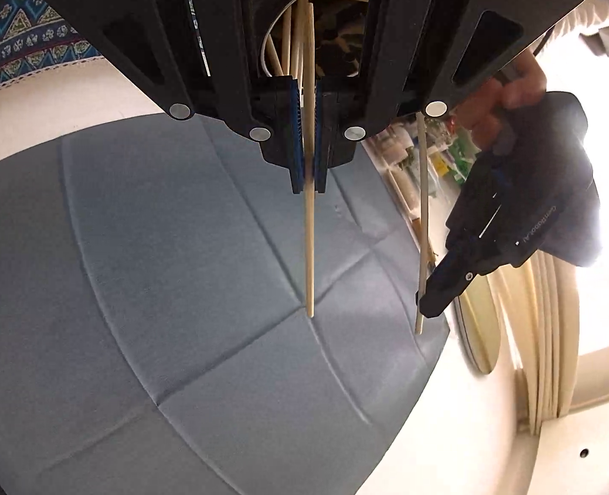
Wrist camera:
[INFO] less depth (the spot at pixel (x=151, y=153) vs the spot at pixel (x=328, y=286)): spot at pixel (x=151, y=153)
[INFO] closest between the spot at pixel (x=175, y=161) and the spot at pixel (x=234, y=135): spot at pixel (x=175, y=161)
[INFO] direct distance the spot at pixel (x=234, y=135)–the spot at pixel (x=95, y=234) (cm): 23.2
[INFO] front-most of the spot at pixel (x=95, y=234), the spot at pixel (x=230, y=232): spot at pixel (x=95, y=234)
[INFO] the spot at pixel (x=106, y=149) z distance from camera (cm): 21.6
